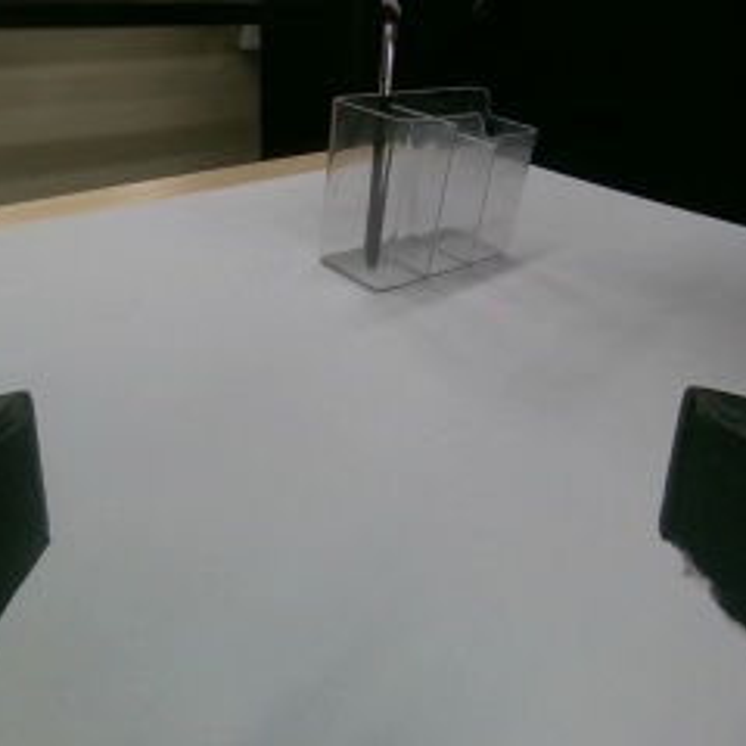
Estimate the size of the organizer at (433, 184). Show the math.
Real size ≈ 12.3 cm
Edge pixels: (420, 278), (436, 89)
Size in the image = √((436 − 420)² + (278 − 89)²) = 190 px
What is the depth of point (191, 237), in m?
0.46
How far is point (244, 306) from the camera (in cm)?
37.7
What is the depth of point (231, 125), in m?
1.84
